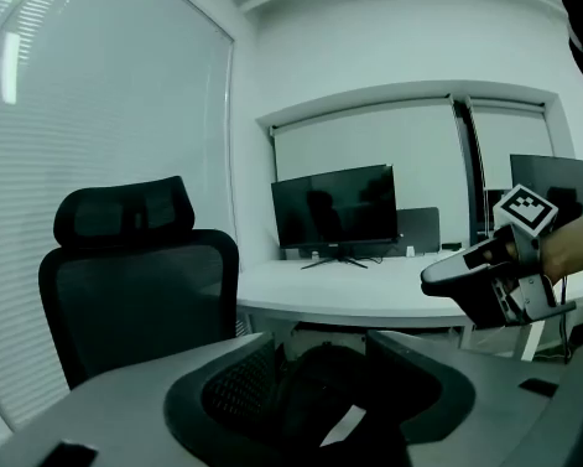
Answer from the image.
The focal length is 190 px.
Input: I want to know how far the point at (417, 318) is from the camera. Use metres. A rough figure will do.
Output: 0.39 metres
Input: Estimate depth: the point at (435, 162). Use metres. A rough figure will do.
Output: 0.98 metres
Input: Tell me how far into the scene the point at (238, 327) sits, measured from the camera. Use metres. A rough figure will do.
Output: 1.08 metres
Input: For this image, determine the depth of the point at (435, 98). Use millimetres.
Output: 925 millimetres
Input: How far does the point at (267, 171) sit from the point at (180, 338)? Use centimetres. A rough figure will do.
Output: 131 centimetres
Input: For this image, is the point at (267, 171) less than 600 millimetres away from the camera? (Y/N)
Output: N
